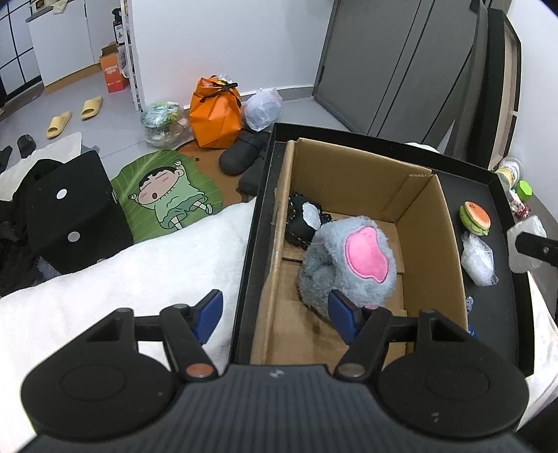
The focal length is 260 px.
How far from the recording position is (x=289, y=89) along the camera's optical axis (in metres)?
1.245

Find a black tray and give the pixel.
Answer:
(502, 303)

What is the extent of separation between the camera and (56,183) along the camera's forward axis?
545 millimetres

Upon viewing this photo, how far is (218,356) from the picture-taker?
0.207m

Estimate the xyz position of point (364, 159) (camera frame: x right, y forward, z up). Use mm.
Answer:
(85, 230, 69)

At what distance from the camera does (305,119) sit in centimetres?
122.3

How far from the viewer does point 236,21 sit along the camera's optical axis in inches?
31.43

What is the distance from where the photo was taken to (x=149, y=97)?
2.937 feet

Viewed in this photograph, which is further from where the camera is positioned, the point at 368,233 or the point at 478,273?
the point at 478,273

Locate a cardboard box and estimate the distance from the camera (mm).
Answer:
(424, 202), 240 mm

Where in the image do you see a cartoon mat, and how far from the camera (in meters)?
(167, 195), 0.845 meters

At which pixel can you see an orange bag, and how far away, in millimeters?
(215, 112), 881 millimeters

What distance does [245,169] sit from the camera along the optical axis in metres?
0.940

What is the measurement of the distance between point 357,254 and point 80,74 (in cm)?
232.3

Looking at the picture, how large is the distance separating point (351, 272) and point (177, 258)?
0.558 feet

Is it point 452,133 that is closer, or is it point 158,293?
point 158,293

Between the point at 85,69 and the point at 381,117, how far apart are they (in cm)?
212.6

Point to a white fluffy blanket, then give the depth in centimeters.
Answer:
(122,289), 22.5 centimeters

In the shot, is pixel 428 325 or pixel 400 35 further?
pixel 400 35

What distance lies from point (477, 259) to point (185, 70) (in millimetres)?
1142

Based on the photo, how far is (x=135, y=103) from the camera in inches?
42.72

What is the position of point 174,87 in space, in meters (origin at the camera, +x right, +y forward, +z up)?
(-0.431, 0.924, 0.617)
